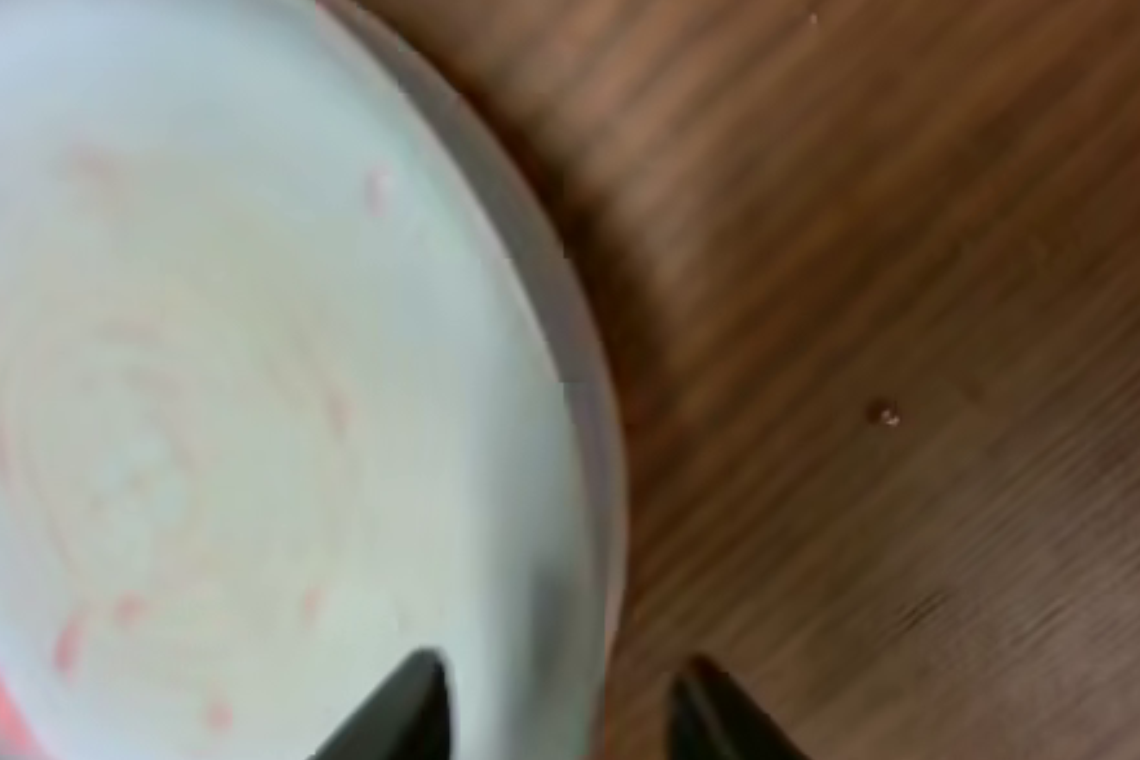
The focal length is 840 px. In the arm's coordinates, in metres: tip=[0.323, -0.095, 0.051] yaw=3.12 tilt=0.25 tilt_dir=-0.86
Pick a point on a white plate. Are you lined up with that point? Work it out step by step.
White plate: pixel (177, 448)
Spot straight below the gripper: (608, 524)
Gap right in the image ≈ -0.086 m
Gap up in the image ≈ 0.006 m
Image right, in the arm's axes = (cos(yaw), sin(yaw)) = (cos(3.12), sin(3.12)) = (-1.000, 0.022)
Image up, in the arm's axes = (-sin(yaw), cos(yaw)) = (-0.022, -1.000)
Move = gap right × image right + gap up × image up = -0.086 × (-1.000, 0.022) + 0.006 × (-0.022, -1.000) = (0.086, -0.008) m
Goal = tip + move = (0.323, -0.095) + (0.086, -0.008) = (0.409, -0.103) m
Distance to move = √(0.086² + (-0.008)²) = 0.086 m
Lined up (within 0.02 m)? 0.086 ≥ 0.02, so no
